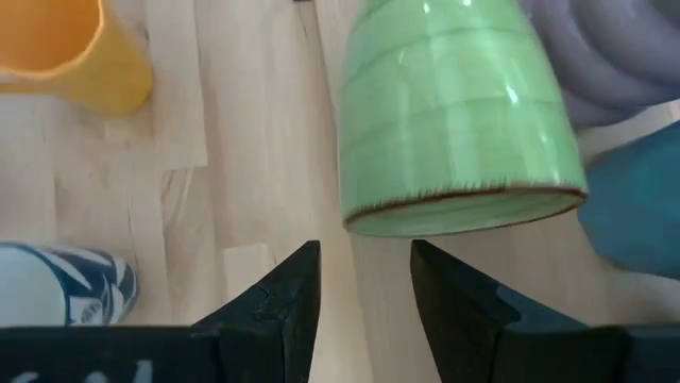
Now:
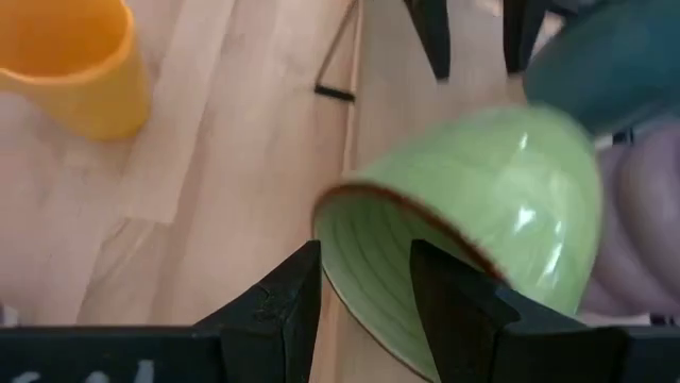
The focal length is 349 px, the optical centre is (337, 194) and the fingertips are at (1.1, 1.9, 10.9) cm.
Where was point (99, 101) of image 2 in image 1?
[106, 76]
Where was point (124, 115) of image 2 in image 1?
[133, 82]
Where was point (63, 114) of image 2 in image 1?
[85, 97]
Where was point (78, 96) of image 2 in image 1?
[87, 76]
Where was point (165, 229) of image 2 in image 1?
[203, 170]
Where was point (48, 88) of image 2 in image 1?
[62, 77]
